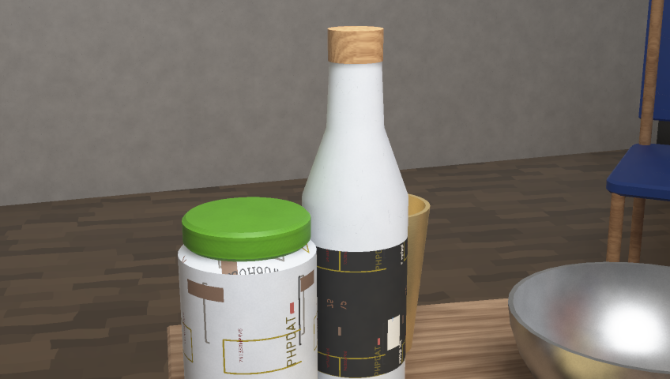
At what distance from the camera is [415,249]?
0.592 metres

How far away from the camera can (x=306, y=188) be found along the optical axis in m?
0.494

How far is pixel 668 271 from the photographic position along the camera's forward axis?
59.5 cm

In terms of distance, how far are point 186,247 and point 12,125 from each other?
3.026m

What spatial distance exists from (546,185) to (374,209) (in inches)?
125.75

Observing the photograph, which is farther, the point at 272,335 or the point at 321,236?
the point at 321,236

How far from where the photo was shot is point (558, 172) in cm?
376.6

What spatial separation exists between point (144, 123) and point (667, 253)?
192.8 cm

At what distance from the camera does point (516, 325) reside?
0.517m

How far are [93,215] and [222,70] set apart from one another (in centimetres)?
74.7

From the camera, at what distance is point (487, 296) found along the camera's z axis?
8.069 feet

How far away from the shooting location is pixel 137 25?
3313 millimetres

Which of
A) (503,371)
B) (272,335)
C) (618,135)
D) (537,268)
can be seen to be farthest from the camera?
(618,135)

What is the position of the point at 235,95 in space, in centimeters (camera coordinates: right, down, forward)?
(-38.9, -36.8, 350.3)

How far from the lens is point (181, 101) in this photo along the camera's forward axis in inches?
135.35

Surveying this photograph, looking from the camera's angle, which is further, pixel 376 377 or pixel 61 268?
pixel 61 268

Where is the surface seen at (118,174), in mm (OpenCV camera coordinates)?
(-831, -56, 3431)
